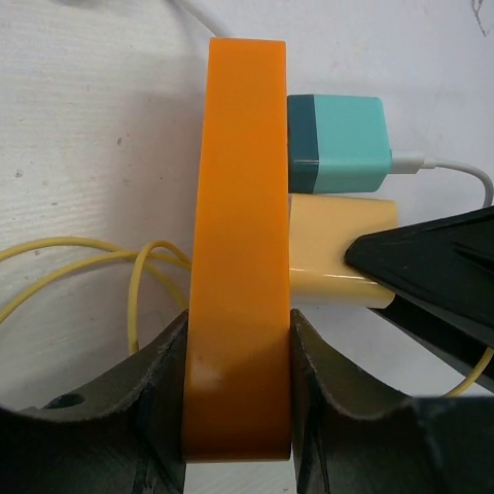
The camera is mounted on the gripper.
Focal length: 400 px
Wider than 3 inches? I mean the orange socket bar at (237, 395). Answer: no
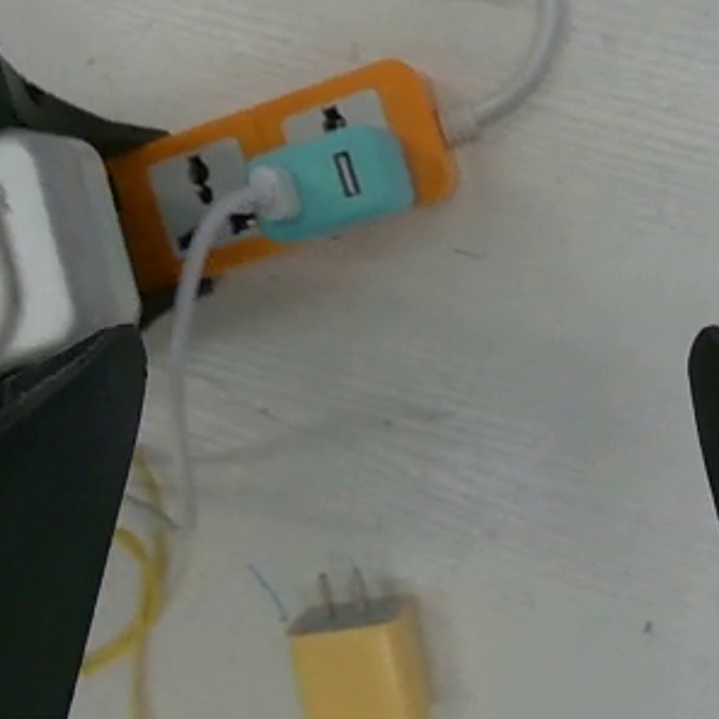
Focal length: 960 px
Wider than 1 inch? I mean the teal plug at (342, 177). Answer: yes
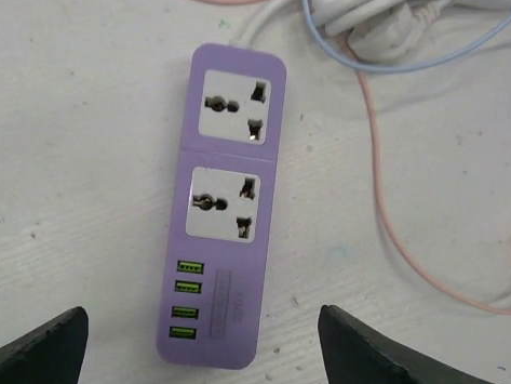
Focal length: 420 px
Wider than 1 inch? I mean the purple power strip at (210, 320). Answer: yes
